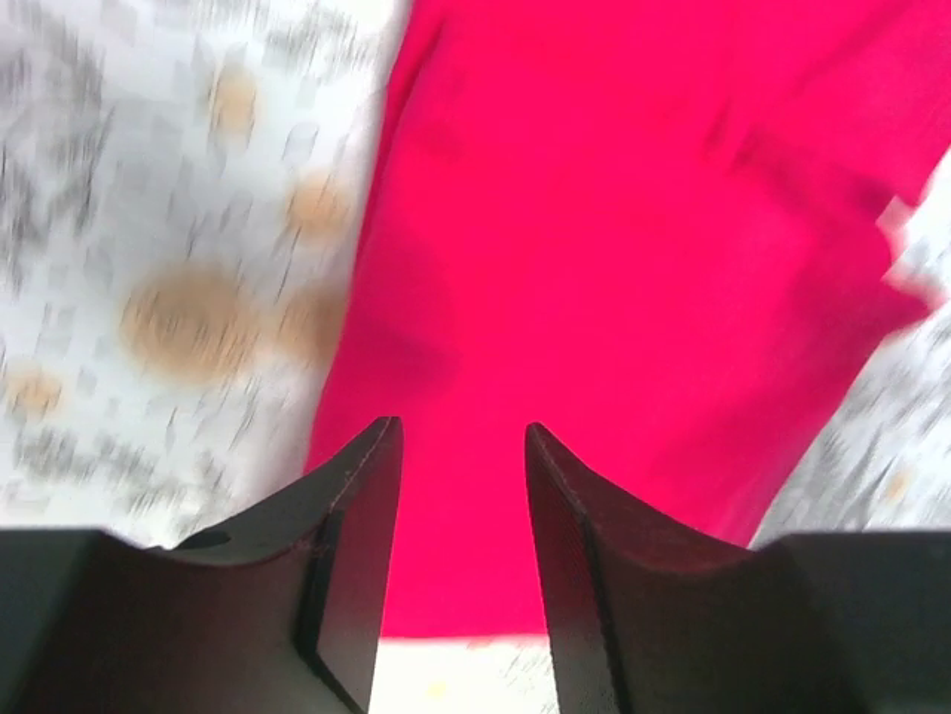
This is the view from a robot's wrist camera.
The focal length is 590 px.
Taken left-right from the claw, the red cloth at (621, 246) is located 5.7 centimetres to the right.
